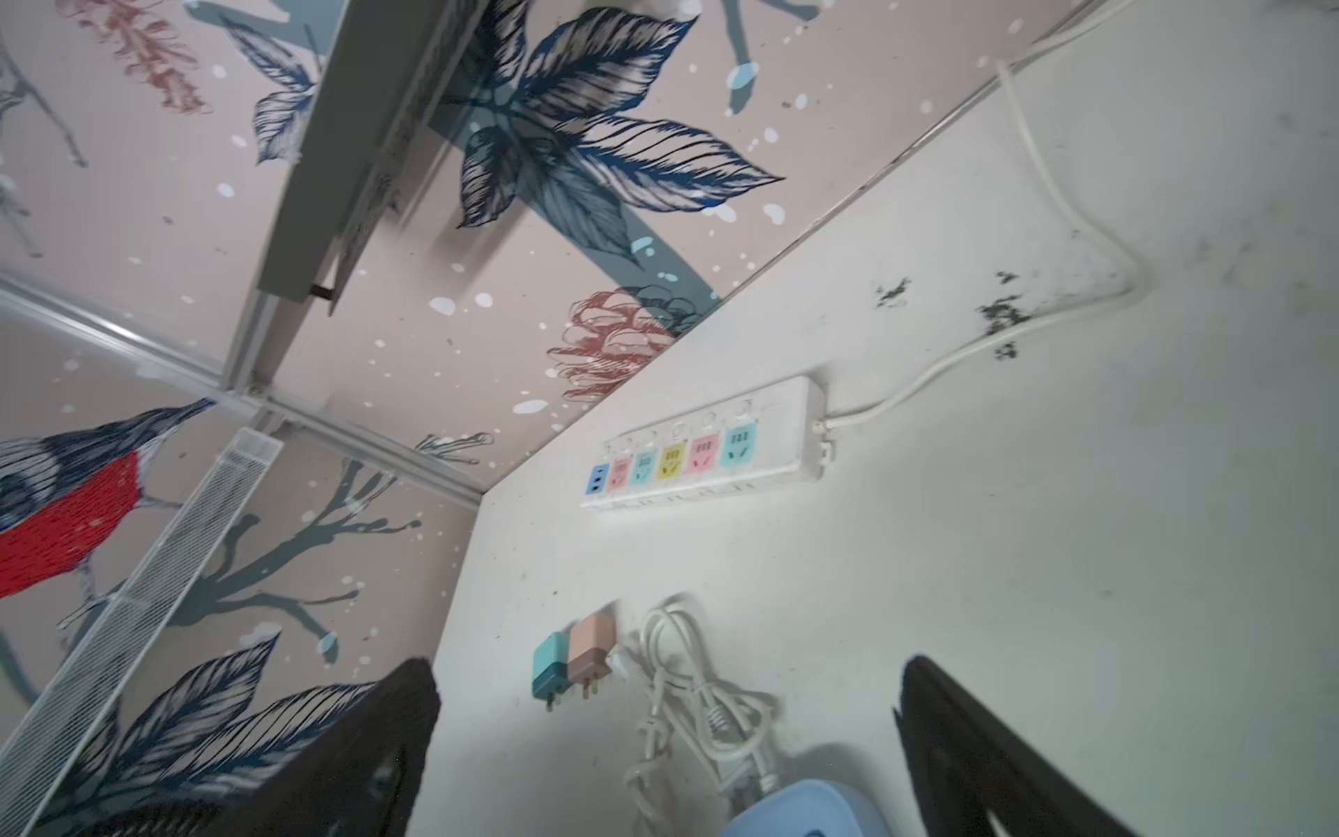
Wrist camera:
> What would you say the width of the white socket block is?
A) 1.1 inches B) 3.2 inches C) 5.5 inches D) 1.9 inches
B
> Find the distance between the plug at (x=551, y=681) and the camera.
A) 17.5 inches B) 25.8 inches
A
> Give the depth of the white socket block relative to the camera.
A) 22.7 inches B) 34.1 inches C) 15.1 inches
C
